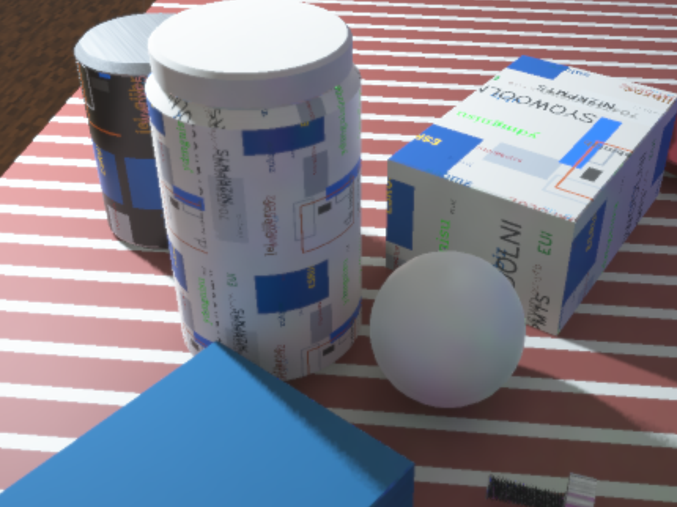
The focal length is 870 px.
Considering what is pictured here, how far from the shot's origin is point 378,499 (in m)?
0.309

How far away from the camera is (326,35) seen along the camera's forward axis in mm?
333

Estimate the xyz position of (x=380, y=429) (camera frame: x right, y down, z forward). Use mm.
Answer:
(18, 75, 372)

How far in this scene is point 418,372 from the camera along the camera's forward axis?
347 mm

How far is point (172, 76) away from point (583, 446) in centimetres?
22.3

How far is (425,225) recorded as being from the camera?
430mm

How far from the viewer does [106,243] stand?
1.593 ft

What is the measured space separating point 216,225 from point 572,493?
0.167m

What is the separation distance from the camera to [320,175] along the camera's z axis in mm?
335

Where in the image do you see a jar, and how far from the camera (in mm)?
[262, 178], 326 mm

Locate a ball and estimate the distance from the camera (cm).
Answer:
[447,329], 34.0 cm

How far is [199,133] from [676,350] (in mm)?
246

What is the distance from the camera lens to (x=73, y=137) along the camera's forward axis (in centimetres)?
58.4

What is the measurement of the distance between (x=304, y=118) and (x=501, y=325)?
0.372ft

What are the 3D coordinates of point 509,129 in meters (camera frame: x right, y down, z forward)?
(0.089, -0.064, 0.444)

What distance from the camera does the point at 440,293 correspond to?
344mm

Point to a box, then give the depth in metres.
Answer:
[534,180], 0.403 metres
